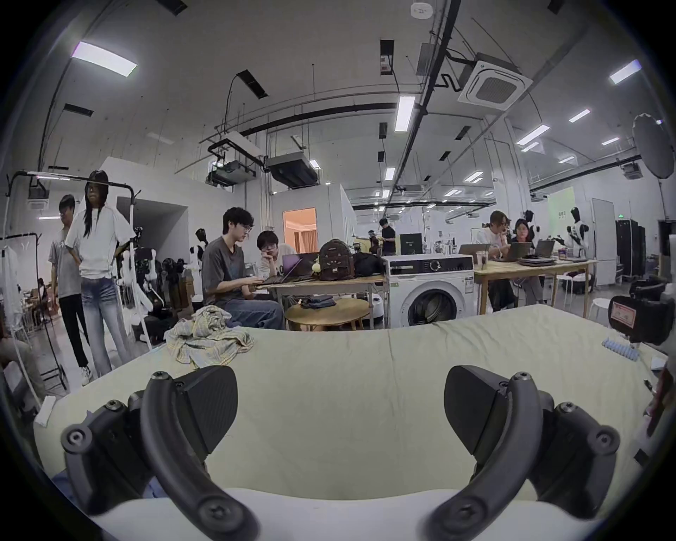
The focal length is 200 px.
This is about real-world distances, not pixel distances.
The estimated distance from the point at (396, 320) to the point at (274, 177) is 5.15 meters.
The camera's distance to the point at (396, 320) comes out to 1.24 meters.
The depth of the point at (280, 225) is 6.25 meters.
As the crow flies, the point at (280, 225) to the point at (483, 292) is 6.08 meters.
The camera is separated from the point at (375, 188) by 7.51 meters.
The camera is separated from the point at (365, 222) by 7.71 meters.
